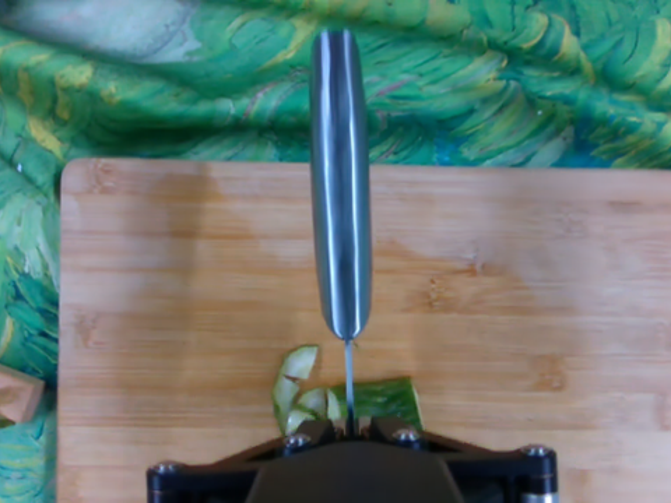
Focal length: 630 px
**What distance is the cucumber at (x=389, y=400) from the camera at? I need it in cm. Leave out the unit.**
32.2

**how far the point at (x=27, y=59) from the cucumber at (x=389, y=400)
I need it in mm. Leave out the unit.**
247

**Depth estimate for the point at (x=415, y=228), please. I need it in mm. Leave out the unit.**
336

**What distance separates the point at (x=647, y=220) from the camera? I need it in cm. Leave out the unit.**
33.8

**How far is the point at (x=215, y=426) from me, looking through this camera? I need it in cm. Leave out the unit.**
33.4

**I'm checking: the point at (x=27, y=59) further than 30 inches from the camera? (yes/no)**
no

